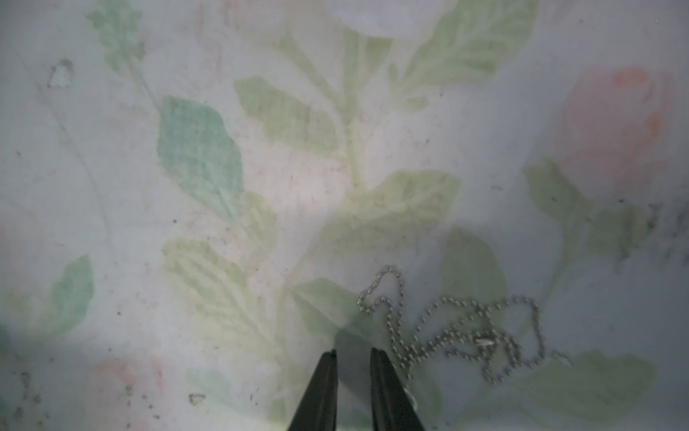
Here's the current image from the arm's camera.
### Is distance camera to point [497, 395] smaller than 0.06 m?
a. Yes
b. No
b.

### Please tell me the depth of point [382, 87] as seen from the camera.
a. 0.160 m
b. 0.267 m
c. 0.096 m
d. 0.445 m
c.

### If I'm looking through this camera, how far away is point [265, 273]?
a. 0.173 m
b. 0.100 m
b.

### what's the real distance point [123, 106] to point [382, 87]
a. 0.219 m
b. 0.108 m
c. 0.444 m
b.

